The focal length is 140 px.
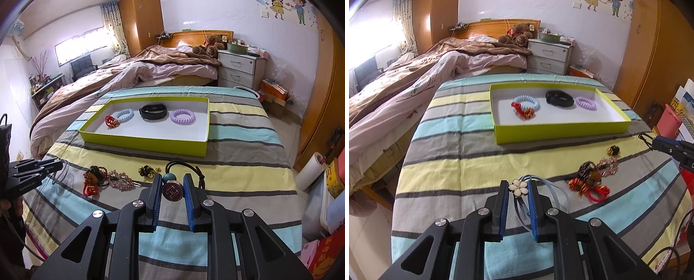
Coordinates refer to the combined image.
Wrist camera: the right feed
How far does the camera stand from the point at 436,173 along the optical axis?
15.1 cm

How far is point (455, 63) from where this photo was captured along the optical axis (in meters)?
0.61

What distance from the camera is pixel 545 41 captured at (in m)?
1.07

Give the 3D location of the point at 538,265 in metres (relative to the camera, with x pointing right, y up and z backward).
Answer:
(0.017, -0.117, -0.093)

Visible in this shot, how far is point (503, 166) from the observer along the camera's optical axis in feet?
0.57

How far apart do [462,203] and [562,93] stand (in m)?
0.31

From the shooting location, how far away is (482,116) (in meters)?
0.25

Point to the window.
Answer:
[364,40]

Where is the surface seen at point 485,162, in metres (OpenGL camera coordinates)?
(-0.047, -0.029, -0.176)

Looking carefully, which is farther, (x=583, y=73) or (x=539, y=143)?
(x=583, y=73)

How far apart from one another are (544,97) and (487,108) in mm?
134

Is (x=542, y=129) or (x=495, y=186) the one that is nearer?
(x=495, y=186)

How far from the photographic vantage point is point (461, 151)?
18.3cm

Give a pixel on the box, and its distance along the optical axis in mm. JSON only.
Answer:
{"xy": [562, 130], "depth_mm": 206}

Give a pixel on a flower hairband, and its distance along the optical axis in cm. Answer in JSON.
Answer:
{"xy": [518, 187], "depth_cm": 11.5}

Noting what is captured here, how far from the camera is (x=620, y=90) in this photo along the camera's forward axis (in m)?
1.14

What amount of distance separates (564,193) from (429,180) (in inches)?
6.58

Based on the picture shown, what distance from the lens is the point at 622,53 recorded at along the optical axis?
3.596 ft

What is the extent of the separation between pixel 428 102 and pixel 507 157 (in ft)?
1.91

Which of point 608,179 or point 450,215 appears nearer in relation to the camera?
point 450,215

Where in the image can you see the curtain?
(404,19)
